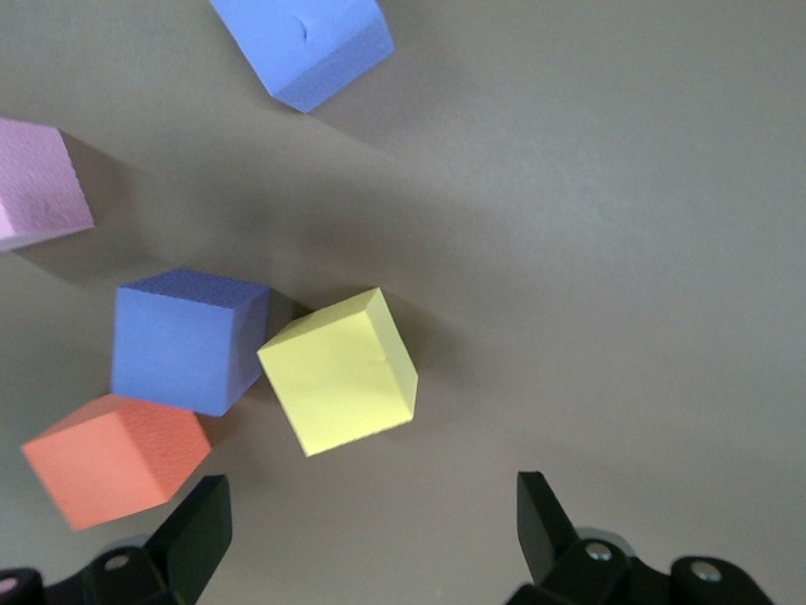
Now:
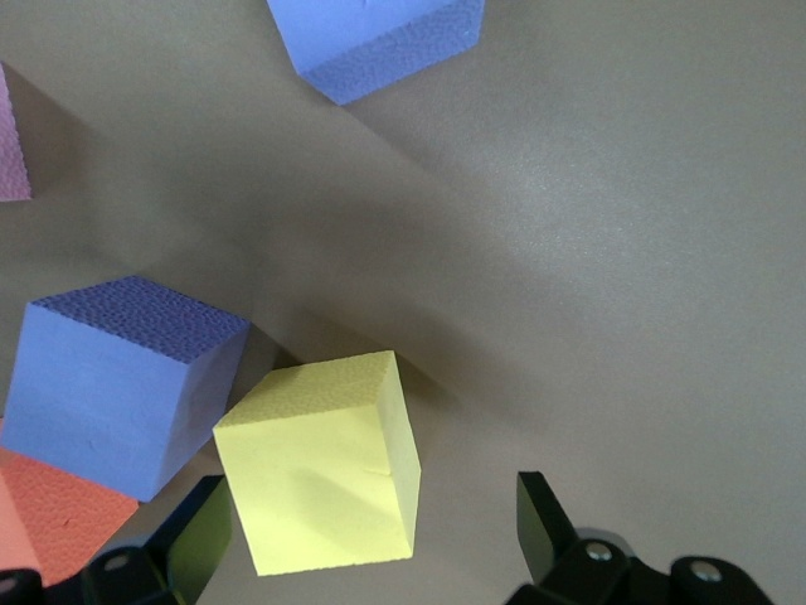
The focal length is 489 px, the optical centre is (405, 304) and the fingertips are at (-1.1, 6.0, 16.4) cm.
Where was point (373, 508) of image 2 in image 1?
[378, 387]
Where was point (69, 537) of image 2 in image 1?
[169, 463]
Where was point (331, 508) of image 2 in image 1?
[349, 393]
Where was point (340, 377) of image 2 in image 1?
[341, 308]
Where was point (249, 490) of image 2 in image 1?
[290, 392]
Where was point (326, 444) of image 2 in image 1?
[337, 346]
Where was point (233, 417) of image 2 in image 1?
[270, 342]
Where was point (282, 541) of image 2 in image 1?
[319, 424]
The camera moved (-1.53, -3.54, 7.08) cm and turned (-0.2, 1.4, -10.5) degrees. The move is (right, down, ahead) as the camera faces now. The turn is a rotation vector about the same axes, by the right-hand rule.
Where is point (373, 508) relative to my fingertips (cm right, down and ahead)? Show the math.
In image 1: (378, 387)
Lens distortion: small
Without the rotation = (378, 387) rotated by (0.2, -1.4, 10.5) degrees = (352, 378)
Shift in y = 378 - 508 = -130 px
Pixels from centre = 378 - 304 = 74 px
Depth = (focal length * move down - pixels from centre * move ahead) / shift = (489 * (-3.54) - 74 * 7.08) / (-130) = (-1731.06 - 523.92) / (-130) = -2254.98 / (-130) = 17.3 cm
Right of the camera = (x - centre x) * depth / focal length = (373 - 405) * 17.3 / 489 = -1.1 cm
Down from the camera = (y - centre y) * depth / focal length = (508 - 304) * 17.3 / 489 = 7.2 cm
Offset = (right, down, depth) - fingertips = (-1.1, 7.2, 17.3) - (-1.1, 6.0, 16.4) = (0.0, 1.2, 0.9) cm
Between the fingers? maybe
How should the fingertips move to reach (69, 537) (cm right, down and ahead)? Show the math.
In image 1: (169, 463)
Lens distortion: small
Without the rotation = (169, 463) rotated by (0.2, -1.4, 10.5) degrees = (129, 416)
Shift in y = 416 - 537 = -121 px
Pixels from centre = 416 - 304 = 112 px
Depth = (focal length * move down - pixels from centre * move ahead) / shift = (489 * (-3.54) - 112 * 7.08) / (-121) = (-1731.06 - 792.96) / (-121) = -2524.02 / (-121) = 20.9 cm
Right of the camera: about -14.6 cm
Down from the camera: about 10.0 cm
Offset = (right, down, depth) - fingertips = (-14.6, 10.0, 20.9) - (-1.1, 6.0, 16.4) = (-13.5, 4.0, 4.5) cm
Between the fingers? no
